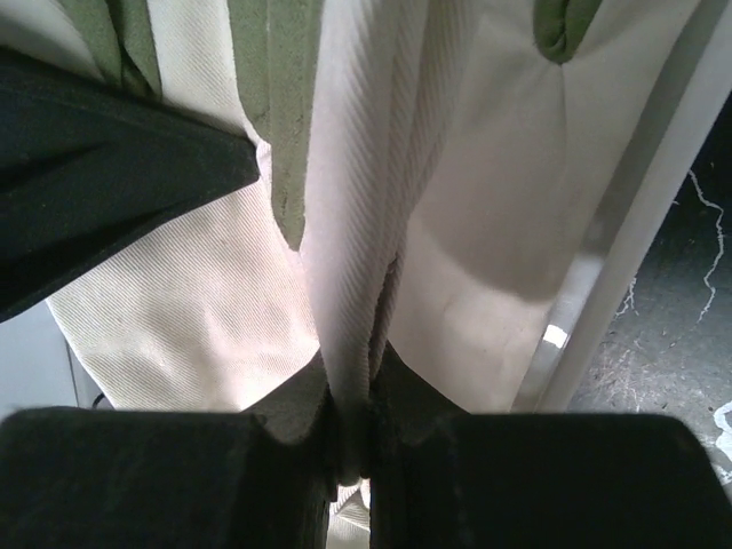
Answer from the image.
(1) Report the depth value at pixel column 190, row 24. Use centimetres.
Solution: 10.6 centimetres.
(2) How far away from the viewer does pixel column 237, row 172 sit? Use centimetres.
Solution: 11.9 centimetres.
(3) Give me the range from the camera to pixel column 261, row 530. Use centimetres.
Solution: 3.2 centimetres.
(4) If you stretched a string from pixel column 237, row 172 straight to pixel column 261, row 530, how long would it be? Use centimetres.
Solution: 10.2 centimetres.
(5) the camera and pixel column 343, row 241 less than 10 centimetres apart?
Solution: Yes.
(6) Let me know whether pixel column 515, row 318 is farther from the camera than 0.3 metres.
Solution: No.
